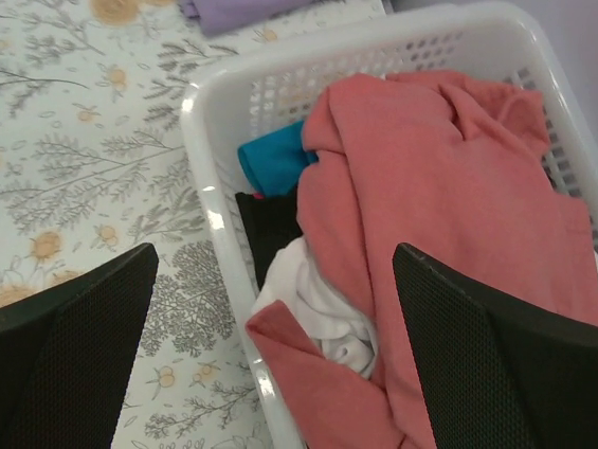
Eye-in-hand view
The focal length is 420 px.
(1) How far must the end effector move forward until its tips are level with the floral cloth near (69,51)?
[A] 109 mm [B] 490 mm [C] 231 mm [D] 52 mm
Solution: C
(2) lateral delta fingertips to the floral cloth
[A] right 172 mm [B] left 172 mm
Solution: B
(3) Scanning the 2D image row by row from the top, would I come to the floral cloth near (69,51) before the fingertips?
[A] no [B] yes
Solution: B
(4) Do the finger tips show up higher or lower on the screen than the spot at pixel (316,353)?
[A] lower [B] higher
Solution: B
